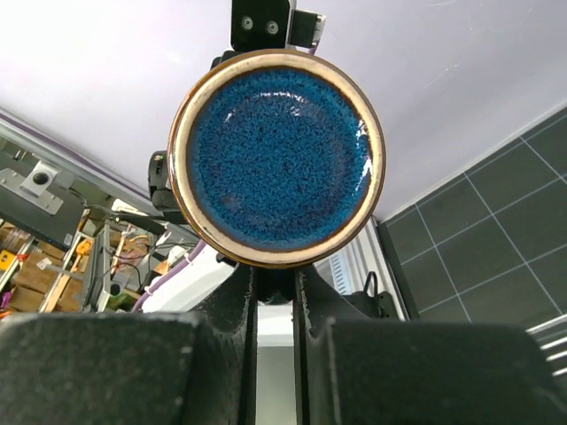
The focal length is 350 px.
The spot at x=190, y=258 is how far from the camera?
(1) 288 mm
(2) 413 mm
(2) 413 mm
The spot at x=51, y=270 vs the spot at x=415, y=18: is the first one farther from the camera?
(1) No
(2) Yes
(2) Yes
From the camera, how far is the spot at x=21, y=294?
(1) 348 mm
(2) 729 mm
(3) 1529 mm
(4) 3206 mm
(4) 3206 mm
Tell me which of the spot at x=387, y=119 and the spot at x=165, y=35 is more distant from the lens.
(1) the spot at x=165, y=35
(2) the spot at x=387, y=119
(2) the spot at x=387, y=119
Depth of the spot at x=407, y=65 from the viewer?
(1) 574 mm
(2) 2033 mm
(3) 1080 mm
(1) 574 mm
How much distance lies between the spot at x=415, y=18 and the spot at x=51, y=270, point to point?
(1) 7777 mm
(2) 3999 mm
(2) 3999 mm
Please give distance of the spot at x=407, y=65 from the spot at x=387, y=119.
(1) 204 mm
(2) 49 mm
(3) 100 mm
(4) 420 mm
(3) 100 mm
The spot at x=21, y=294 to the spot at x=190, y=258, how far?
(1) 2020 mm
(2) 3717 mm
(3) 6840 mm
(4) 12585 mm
(2) 3717 mm
